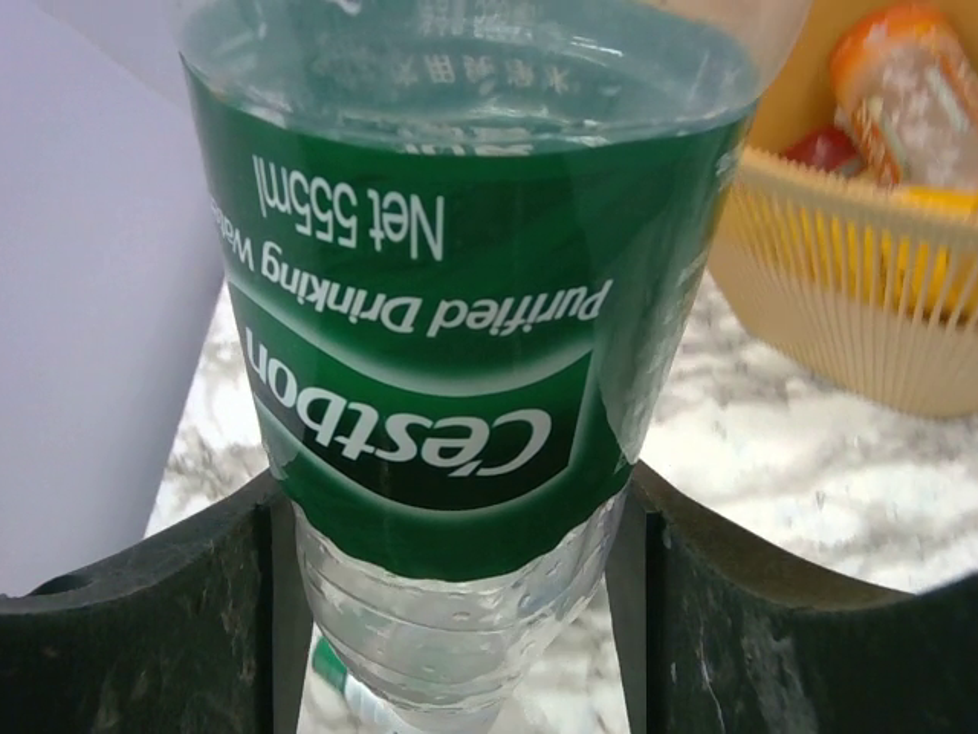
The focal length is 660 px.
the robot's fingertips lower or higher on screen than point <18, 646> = higher
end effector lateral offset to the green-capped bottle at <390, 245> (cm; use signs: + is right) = -0.4
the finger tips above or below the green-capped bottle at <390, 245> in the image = below
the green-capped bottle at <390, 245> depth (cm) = 7.0
